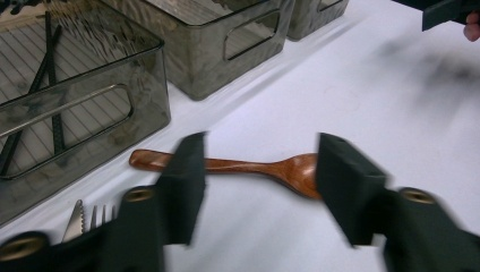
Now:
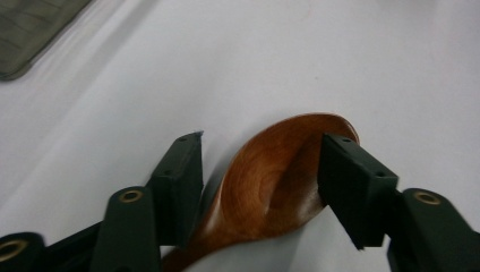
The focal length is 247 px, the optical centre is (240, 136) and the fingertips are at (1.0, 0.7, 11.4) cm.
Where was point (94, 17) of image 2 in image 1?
[239, 83]
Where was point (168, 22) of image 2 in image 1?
[276, 94]
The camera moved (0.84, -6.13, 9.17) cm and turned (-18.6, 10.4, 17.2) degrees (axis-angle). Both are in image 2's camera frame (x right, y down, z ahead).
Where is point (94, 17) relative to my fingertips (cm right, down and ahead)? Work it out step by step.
In image 1: (239, 83)
Lens distortion: small
With the camera's turn undone = (239, 83) rotated by (18.6, -10.4, -17.2) degrees = (159, -2)
Disparity in x = 159 - 94 = 65 px
Pixels from centre = 159 - 240 = -81 px
Depth = (focal length * move right - pixels from centre * move ahead) / disparity = (247 * 0.84 - (-81) * 9.17) / 65 = (207.48 - (-742.77)) / 65 = 950.25 / 65 = 14.6 cm
Right of the camera = (x - centre x) * depth / focal length = (94 - 240) * 14.6 / 247 = -8.6 cm
Down from the camera = (y - centre y) * depth / focal length = (17 - 136) * 14.6 / 247 = -7.0 cm
Offset = (right, down, depth) - fingertips = (-8.6, -7.0, 14.6) - (1.0, 0.7, 11.4) = (-9.6, -7.7, 3.2) cm
Between the fingers? no
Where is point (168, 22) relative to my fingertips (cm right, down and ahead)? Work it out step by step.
In image 1: (276, 94)
Lens distortion: small
With the camera's turn undone = (276, 94) rotated by (18.6, -10.4, -17.2) degrees = (204, 2)
Disparity in x = 204 - 168 = 36 px
Pixels from centre = 204 - 240 = -36 px
Depth = (focal length * move right - pixels from centre * move ahead) / disparity = (247 * 0.84 - (-36) * 9.17) / 36 = (207.48 - (-330.12)) / 36 = 537.6 / 36 = 14.9 cm
Right of the camera = (x - centre x) * depth / focal length = (168 - 240) * 14.9 / 247 = -4.3 cm
Down from the camera = (y - centre y) * depth / focal length = (22 - 136) * 14.9 / 247 = -6.9 cm
Offset = (right, down, depth) - fingertips = (-4.3, -6.9, 14.9) - (1.0, 0.7, 11.4) = (-5.3, -7.6, 3.5) cm
Between the fingers? no
